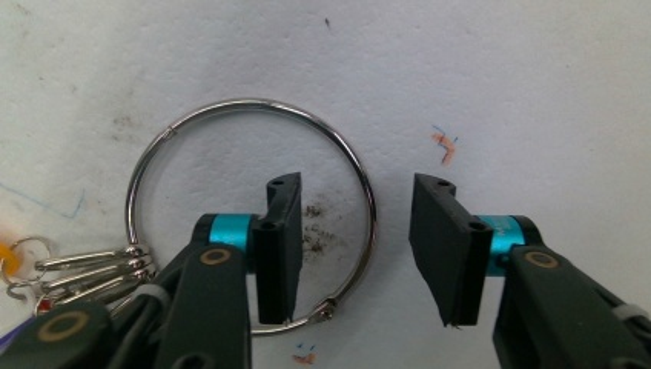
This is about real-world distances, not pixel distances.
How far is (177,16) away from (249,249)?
0.078 meters

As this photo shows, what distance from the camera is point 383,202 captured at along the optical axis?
11.6cm

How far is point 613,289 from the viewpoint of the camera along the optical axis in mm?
122

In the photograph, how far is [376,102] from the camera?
4.23 inches

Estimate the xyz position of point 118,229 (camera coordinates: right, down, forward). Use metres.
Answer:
(-0.076, 0.017, 0.122)

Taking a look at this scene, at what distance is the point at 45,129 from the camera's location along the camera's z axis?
0.114 m

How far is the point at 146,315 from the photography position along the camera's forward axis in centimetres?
6.0

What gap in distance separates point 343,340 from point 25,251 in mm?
126

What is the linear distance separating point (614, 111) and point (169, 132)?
14.5cm

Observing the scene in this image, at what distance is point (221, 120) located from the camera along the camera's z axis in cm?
11.1

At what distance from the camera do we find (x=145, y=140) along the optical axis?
0.372 feet

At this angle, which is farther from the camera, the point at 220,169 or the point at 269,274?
the point at 220,169

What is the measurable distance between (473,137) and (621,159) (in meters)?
0.050

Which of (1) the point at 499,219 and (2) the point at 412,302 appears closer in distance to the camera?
(1) the point at 499,219

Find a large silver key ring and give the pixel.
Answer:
(246, 102)

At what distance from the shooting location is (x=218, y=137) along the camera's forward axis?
0.368 feet

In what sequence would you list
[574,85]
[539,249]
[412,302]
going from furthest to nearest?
[412,302] > [574,85] > [539,249]

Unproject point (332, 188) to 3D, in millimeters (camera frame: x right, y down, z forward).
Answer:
(2, 1, 115)
